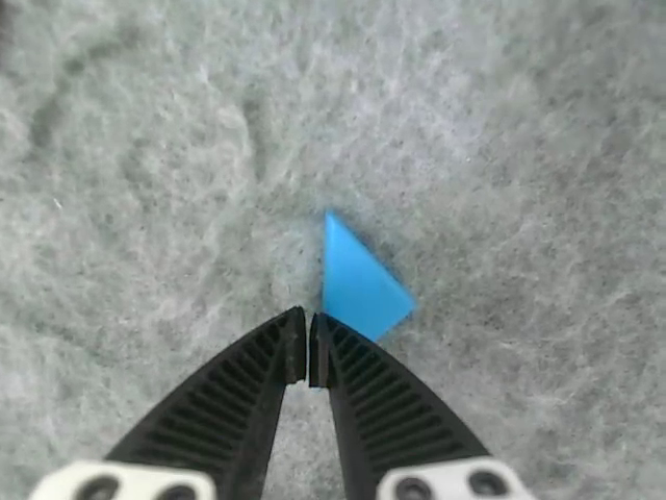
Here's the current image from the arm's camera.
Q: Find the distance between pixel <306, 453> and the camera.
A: approximately 14.5 cm
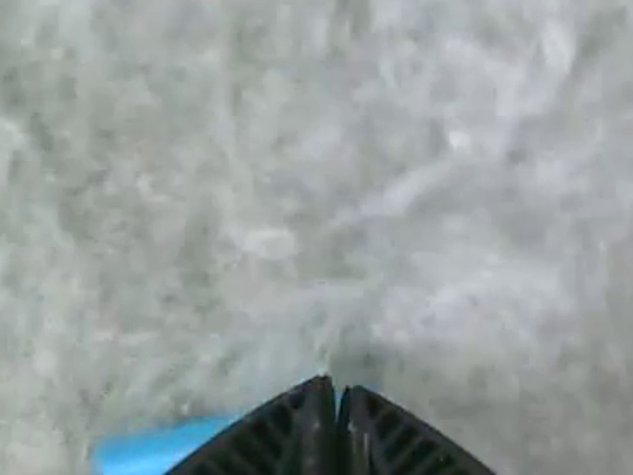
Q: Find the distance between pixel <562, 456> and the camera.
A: approximately 13.6 cm
